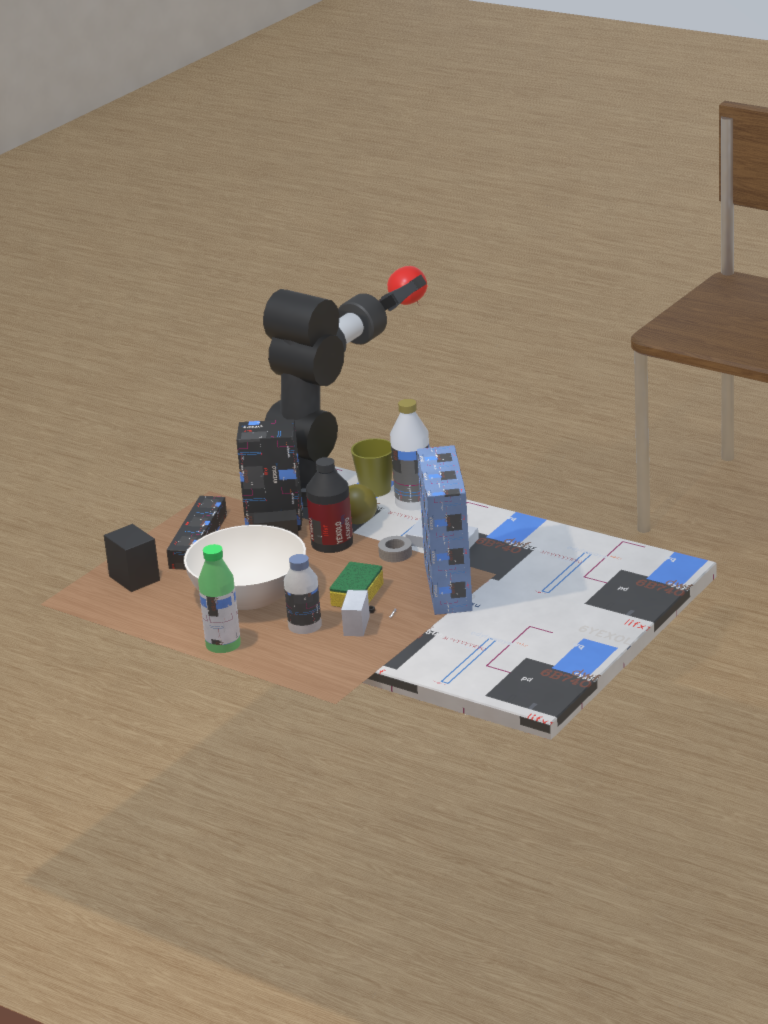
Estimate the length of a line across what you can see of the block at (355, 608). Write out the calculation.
Actual size ≈ 7.2 cm
Opposite edges: (355, 590), (355, 635)
Apparent size = 635 - 590 = 45 px
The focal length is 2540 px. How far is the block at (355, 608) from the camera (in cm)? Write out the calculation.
Depth = focal length · actual size / apparent size = 2540 · 7.2 / 45 = 406.4 cm
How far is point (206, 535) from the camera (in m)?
4.062
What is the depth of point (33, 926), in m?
4.436
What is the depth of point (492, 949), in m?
4.297
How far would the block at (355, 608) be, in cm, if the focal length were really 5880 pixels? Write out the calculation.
Depth = focal length · actual size / apparent size = 5880 · 7.2 / 45 = 940.8 cm
